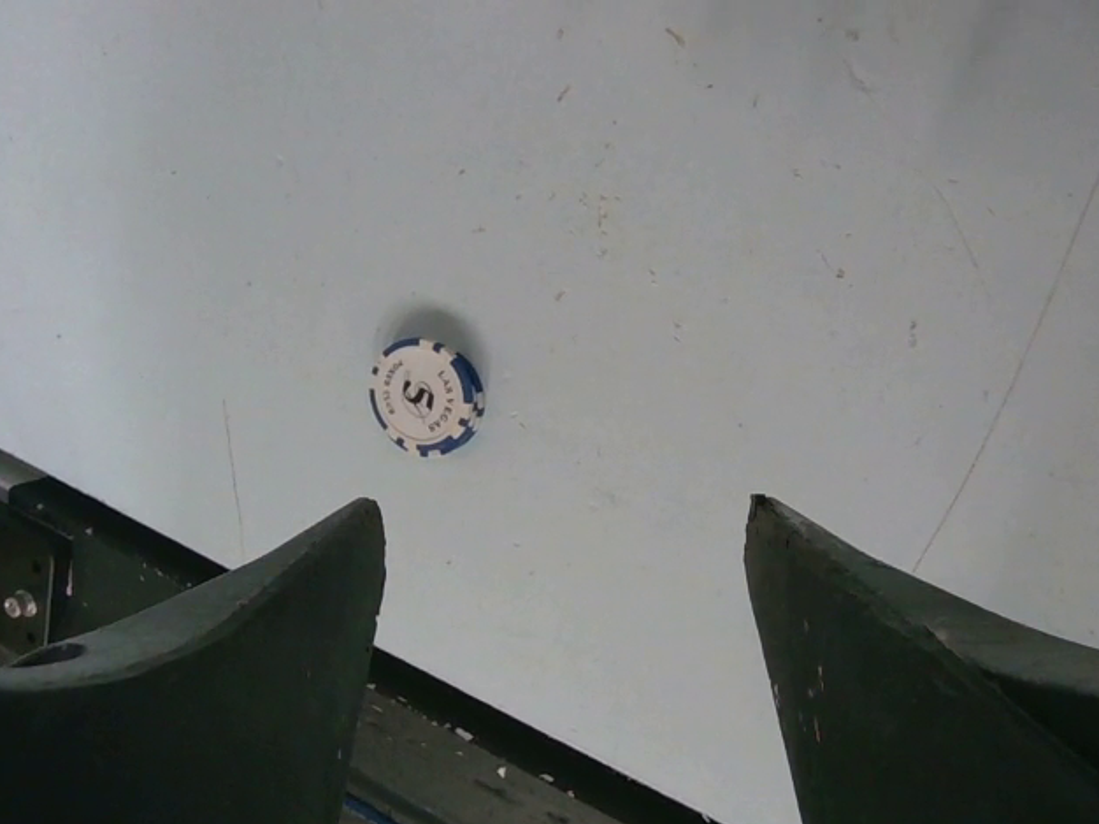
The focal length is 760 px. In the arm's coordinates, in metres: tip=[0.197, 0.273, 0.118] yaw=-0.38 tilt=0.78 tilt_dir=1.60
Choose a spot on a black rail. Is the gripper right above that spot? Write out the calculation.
Black rail: at (518, 758)
Spot straight below the gripper: (684, 422)
Error right in the picture ~ -0.061 m
Error up in the picture ~ -0.138 m
Picture right, in the arm's axes = (cos(yaw), sin(yaw)) = (cos(-0.38), sin(-0.38)) = (0.929, -0.371)
Picture up, in the arm's axes = (-sin(yaw), cos(yaw)) = (0.371, 0.929)
Move = error right * picture right + error up * picture up = -0.061 * (0.929, -0.371) + (-0.138) * (0.371, 0.929) = (-0.108, -0.106) m
Target = tip + move = (0.197, 0.273) + (-0.108, -0.106) = (0.089, 0.167) m
Length of the move = sqrt((-0.108)**2 + (-0.106)**2) = 0.151 m
Lined up (within 0.02 m)? 0.151 >= 0.02, so no
